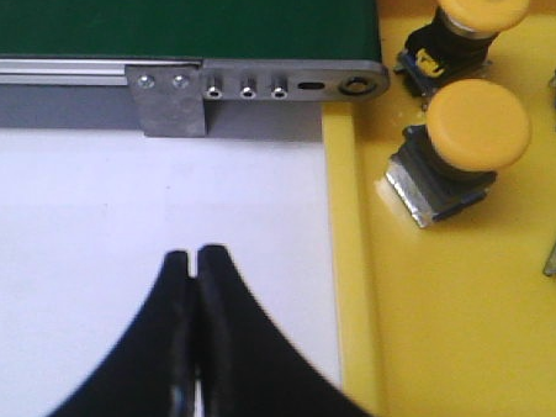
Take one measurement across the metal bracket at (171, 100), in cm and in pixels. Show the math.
Physical span ≈ 3.3 cm
Endpoints: (135, 101), (203, 100)
Apparent span = √((203 - 135)² + (101 - 100)²) = 68 px
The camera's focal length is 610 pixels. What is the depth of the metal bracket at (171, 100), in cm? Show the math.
Distance = focal length × physical span / apparent span = 610 × 3.3 / 68 = 29.6 cm
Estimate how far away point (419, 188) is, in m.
0.278
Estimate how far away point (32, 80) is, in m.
0.279
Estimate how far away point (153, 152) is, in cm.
32.4
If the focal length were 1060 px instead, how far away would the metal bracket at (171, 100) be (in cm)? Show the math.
Distance = focal length × physical span / apparent span = 1060 × 3.3 / 68 = 51.4 cm
